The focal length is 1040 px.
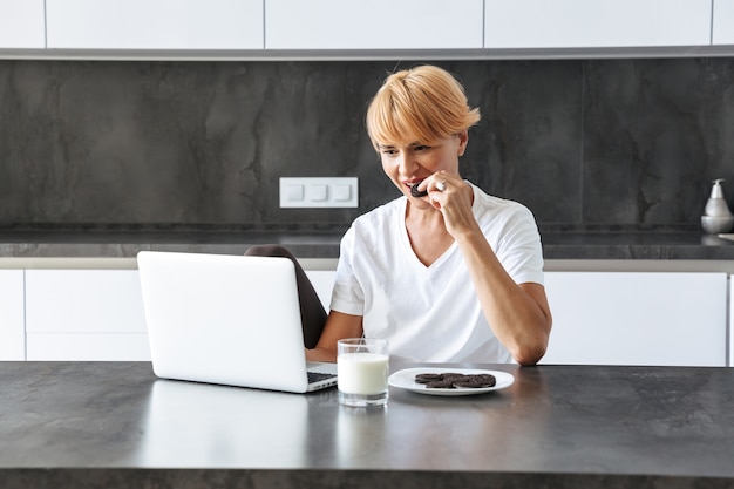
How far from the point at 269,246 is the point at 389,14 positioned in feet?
4.29

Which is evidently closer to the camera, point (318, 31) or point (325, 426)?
point (325, 426)

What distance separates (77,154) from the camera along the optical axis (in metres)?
3.71

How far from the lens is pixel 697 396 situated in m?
1.57

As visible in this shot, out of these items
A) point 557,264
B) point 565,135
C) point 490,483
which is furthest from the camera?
point 565,135

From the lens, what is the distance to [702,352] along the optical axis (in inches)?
117

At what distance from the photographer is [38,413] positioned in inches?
58.3

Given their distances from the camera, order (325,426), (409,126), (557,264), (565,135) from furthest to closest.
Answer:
(565,135), (557,264), (409,126), (325,426)

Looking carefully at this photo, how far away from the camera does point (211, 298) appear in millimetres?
1629

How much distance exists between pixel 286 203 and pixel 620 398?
2267 millimetres

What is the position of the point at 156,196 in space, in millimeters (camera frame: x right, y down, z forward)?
(-749, -171, 3711)

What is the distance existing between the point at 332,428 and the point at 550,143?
2.44 m

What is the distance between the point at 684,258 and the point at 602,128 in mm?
788

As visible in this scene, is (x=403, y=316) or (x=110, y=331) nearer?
(x=403, y=316)

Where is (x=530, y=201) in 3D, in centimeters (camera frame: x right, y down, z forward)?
(57, -15, 365)

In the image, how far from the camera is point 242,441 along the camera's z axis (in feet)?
4.33

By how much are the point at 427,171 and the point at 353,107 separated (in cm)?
158

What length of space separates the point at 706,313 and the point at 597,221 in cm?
76

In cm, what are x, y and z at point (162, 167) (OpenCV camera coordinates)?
(-73, -28, 371)

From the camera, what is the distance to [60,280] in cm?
308

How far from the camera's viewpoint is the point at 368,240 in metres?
2.26

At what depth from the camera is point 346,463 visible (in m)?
1.22

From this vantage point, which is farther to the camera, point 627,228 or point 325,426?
point 627,228
